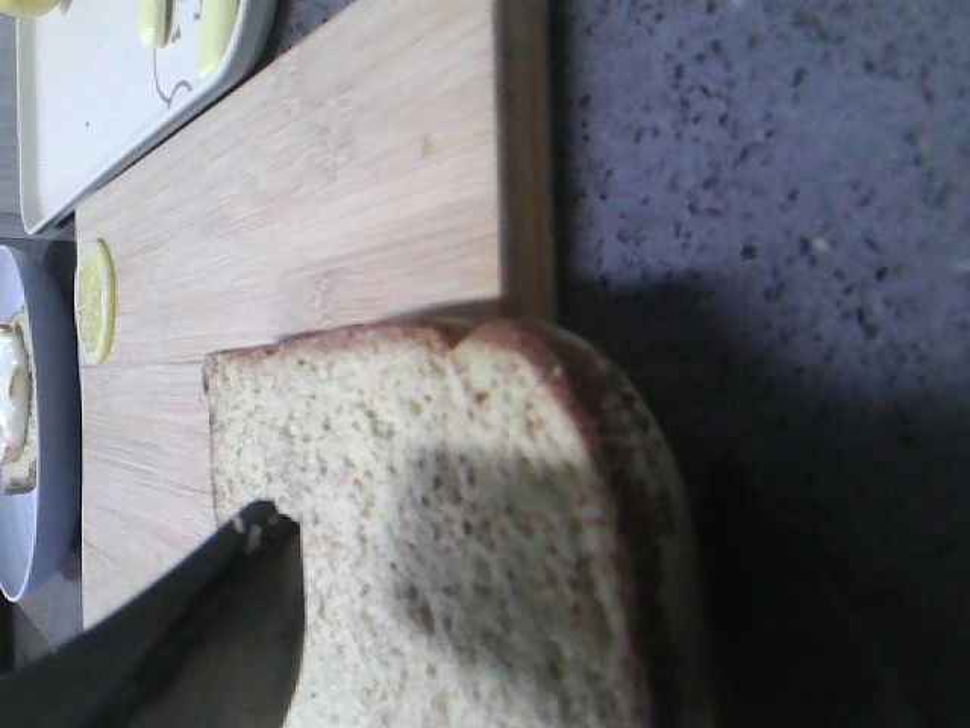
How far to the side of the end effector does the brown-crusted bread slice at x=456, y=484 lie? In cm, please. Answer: Left: 0.7 cm
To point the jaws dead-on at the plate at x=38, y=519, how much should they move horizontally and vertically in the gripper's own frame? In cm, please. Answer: Left: 25.0 cm, down: 16.6 cm
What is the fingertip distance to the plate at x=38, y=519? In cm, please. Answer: About 39.5 cm
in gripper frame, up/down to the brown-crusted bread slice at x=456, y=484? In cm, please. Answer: Up: 0.3 cm
